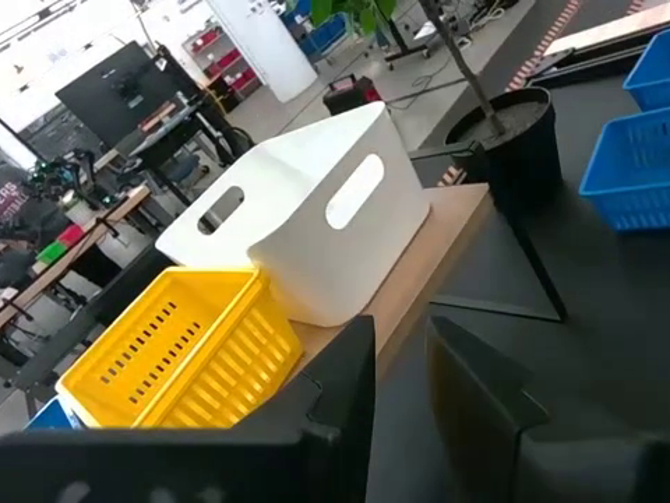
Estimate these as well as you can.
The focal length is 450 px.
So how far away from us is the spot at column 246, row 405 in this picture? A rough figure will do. 260 millimetres
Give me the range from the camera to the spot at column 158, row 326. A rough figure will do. 358 millimetres
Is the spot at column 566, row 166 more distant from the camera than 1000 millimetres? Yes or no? No
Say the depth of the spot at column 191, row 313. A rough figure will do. 369 millimetres
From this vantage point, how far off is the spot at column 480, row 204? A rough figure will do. 306 millimetres
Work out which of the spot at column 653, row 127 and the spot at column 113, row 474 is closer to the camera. The spot at column 113, row 474
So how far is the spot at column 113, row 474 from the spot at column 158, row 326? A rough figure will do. 347 millimetres
